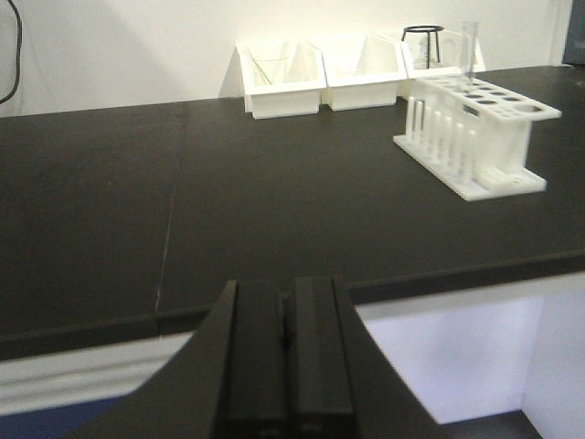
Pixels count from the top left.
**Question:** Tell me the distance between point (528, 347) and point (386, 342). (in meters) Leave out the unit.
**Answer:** 0.349

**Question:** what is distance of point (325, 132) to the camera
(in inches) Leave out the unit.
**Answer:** 30.6

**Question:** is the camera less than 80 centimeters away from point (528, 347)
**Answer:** No.

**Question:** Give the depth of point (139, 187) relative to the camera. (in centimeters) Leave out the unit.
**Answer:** 61.8

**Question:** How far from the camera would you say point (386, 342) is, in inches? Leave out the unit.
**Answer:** 37.3

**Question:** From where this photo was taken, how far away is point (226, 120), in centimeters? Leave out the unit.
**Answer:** 88.0

